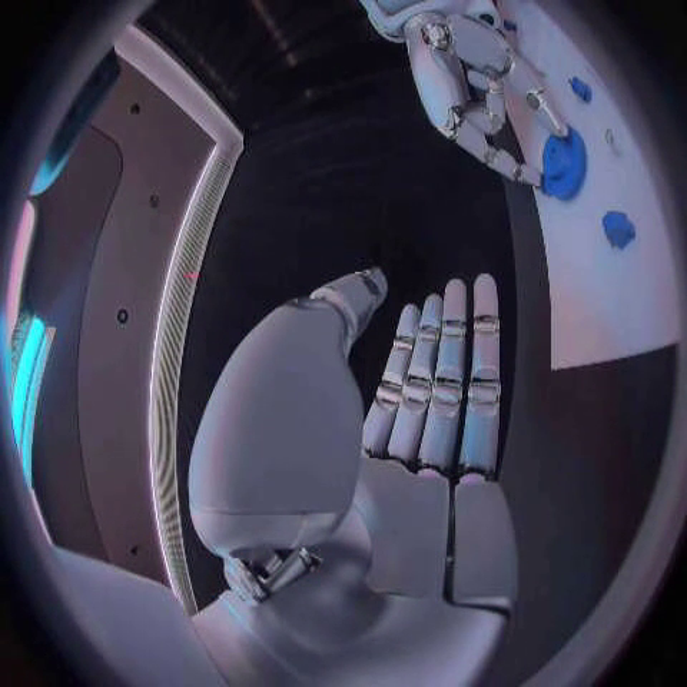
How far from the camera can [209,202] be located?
0.884 metres

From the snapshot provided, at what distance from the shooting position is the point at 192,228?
845 millimetres

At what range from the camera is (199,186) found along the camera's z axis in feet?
2.775
